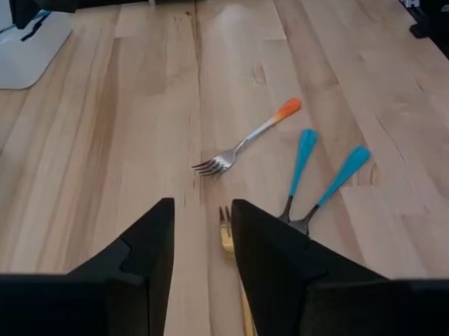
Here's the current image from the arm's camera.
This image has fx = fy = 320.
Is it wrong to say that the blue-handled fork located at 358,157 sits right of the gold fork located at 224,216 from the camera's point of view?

No.

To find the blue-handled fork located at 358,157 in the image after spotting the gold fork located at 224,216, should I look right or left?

Right.

